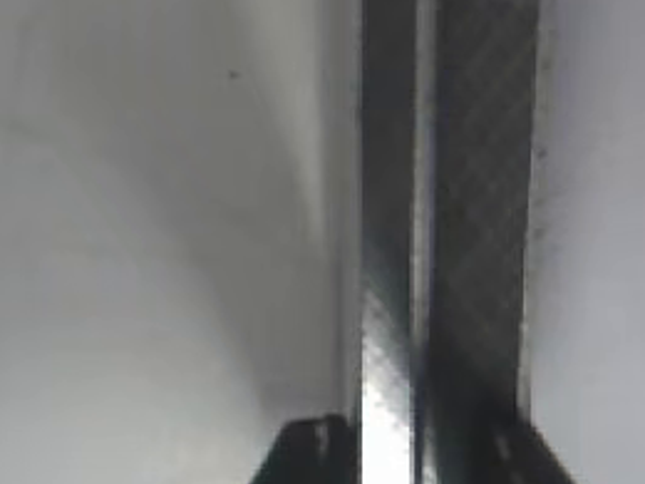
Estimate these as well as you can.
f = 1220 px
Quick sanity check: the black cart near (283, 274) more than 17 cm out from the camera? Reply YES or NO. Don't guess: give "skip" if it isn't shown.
skip
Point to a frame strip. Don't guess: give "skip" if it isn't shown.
(484, 6)
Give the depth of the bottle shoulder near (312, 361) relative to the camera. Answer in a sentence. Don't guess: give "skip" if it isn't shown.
skip
